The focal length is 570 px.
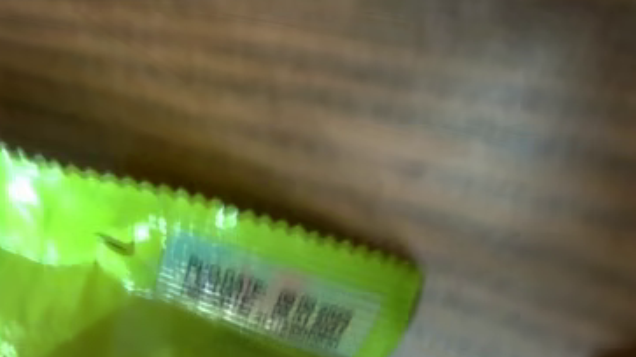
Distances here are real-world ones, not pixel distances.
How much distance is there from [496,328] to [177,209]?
6.2 cm

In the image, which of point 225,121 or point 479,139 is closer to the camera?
point 479,139

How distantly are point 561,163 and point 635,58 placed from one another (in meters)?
0.02

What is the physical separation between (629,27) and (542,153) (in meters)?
0.02

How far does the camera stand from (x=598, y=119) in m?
0.09

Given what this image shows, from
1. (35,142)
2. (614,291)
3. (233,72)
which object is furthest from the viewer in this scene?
(35,142)

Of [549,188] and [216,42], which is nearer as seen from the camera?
[549,188]

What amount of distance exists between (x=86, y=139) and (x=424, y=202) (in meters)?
0.08

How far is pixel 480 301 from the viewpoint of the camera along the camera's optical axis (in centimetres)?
10.3

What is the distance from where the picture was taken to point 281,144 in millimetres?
114

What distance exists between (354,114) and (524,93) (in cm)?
2.9

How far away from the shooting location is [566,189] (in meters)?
0.09

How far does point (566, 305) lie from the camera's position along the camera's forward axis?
0.10 meters

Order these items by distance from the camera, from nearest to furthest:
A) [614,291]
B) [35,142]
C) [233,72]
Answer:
[614,291] → [233,72] → [35,142]

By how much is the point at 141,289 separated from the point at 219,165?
3.0 centimetres

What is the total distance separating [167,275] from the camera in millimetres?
109

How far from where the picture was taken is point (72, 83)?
0.440ft

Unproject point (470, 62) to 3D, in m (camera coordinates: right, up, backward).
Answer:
(0.025, 0.019, -0.097)

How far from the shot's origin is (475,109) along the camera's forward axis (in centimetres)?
9.8

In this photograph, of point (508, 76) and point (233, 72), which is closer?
point (508, 76)

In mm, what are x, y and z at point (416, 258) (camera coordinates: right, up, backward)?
(18, -15, -107)

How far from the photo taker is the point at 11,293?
0.360ft

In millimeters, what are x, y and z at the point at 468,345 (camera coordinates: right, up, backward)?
(28, -31, -105)
